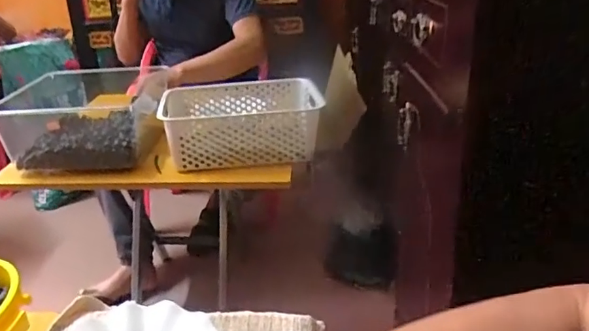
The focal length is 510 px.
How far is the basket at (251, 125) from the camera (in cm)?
102.4
